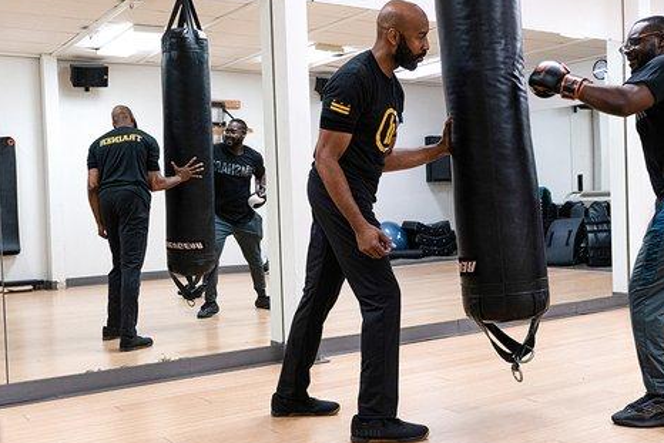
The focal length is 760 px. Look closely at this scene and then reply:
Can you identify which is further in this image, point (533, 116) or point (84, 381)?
point (533, 116)

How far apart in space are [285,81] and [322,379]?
1645 mm

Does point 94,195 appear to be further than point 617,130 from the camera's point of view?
No

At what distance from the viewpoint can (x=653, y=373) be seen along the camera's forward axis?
2.82 metres

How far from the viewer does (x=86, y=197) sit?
5.09m

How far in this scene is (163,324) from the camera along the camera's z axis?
529cm

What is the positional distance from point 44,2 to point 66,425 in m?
2.67

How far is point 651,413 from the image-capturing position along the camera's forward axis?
280cm

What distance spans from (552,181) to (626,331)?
6193 millimetres

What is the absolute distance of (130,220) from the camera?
4.67 m

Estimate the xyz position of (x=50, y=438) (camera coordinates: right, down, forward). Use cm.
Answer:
(-110, 85, 302)

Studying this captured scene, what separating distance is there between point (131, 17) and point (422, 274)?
517 centimetres

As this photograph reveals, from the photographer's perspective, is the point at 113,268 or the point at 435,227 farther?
the point at 435,227

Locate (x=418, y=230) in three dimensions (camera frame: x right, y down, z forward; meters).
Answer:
(1.25, 0.12, 10.96)

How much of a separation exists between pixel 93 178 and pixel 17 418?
68.8 inches

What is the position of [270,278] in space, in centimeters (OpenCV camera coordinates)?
(-36, 33, 444)

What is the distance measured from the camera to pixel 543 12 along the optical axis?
563 cm

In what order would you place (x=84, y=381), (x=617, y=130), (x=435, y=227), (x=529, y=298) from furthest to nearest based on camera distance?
1. (x=435, y=227)
2. (x=617, y=130)
3. (x=84, y=381)
4. (x=529, y=298)

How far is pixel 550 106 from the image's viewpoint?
1013cm

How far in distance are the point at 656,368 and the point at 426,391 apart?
106cm

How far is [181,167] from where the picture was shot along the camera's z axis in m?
3.85

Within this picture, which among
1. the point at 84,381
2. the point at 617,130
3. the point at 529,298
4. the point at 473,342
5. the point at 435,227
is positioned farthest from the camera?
the point at 435,227

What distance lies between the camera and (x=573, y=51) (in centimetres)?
696
